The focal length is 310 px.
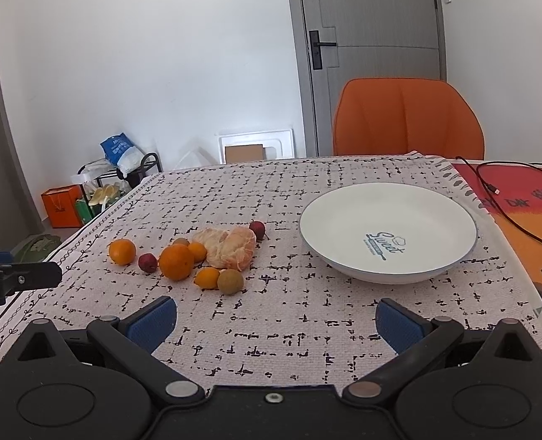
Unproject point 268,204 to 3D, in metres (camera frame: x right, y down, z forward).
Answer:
(-0.003, -0.024, 0.481)

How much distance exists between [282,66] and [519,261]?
1.685 meters

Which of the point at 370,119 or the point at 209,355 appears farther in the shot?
the point at 370,119

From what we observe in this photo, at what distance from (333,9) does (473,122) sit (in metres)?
1.150

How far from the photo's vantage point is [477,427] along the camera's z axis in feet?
0.122

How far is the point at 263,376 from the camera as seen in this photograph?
0.222 m

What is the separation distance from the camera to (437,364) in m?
0.066

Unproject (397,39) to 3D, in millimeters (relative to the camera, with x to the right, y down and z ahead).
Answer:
(713, -1033, 1455)

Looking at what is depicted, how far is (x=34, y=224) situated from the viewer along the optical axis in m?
2.245

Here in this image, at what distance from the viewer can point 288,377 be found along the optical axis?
21.9 cm

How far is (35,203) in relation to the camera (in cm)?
224.3

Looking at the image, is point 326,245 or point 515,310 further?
point 326,245

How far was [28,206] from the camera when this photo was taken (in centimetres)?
215.3

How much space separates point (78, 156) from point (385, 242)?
8.135ft

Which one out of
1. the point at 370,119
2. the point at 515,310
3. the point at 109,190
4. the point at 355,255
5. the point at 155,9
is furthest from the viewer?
the point at 109,190

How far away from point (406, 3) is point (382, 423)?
6.432 feet

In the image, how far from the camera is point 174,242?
38.8 cm

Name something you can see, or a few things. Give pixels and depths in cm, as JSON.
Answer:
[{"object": "bigger orange", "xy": [176, 262], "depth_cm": 33.3}, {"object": "white bowl", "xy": [348, 216], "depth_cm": 40.0}]
